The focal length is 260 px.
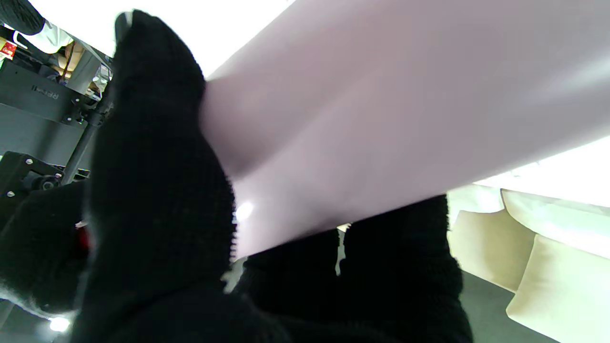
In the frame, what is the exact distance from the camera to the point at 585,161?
0.23 meters

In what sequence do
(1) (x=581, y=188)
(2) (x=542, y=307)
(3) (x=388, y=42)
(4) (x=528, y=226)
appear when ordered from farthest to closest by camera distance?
1. (4) (x=528, y=226)
2. (2) (x=542, y=307)
3. (1) (x=581, y=188)
4. (3) (x=388, y=42)

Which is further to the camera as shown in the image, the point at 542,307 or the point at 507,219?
the point at 507,219

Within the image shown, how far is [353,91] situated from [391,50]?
0.49 inches

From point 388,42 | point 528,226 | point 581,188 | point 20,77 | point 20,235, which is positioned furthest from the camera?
point 20,77

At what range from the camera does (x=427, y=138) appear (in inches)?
2.67

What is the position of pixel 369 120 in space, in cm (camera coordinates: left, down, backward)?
(-1.9, -1.6, -6.9)

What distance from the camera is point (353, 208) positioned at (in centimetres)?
8.6

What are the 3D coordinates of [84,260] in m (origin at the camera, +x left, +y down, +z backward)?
(0.138, 0.050, -0.165)

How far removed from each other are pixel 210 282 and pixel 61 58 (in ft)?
6.90

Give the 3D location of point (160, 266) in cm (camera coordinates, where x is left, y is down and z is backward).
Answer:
(2.6, 1.6, -4.8)

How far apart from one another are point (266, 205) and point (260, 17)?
23.0 centimetres

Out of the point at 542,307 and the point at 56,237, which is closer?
the point at 56,237

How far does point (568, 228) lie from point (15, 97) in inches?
53.47

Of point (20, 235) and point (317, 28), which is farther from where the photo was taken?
point (20, 235)

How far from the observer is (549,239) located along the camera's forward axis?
0.42m

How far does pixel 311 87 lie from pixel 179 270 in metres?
0.05

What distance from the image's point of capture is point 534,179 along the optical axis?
0.30m

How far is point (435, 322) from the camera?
86 millimetres

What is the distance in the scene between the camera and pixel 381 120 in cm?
6.8

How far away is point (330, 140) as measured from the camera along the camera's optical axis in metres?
0.07

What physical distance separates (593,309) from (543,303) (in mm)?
55

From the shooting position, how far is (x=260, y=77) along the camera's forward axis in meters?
0.07
